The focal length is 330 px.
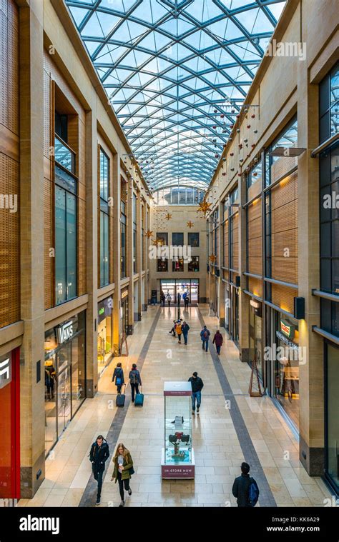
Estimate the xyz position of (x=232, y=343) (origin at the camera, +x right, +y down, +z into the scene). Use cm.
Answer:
(430, 496, 2259)

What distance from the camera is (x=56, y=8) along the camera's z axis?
9312mm

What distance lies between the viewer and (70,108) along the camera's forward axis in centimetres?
1179

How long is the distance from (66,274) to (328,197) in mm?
8150

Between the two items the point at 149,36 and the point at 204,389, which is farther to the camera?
the point at 149,36

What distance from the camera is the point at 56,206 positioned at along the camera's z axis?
33.0ft

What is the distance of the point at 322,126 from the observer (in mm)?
7992

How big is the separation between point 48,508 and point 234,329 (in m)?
18.0

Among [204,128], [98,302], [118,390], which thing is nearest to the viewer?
[118,390]

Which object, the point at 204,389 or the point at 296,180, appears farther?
the point at 204,389

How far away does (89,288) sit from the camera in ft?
44.1

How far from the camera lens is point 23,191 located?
7.38 meters

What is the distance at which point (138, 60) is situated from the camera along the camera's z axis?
60.5 ft

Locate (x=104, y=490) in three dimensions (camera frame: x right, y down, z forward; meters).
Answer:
(-1.48, 4.97, 7.45)

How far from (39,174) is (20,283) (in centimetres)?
270

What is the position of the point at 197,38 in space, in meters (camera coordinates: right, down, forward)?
(1.43, -12.15, 17.14)

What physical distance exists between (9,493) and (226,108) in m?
23.5

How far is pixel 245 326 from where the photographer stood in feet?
59.2

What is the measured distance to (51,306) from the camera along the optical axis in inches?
370

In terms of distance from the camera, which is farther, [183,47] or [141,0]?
[183,47]

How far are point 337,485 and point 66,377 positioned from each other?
8230 mm

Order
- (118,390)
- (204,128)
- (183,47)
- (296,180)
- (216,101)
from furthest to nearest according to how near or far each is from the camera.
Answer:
(204,128) > (216,101) > (183,47) > (118,390) > (296,180)

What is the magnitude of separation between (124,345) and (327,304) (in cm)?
1514
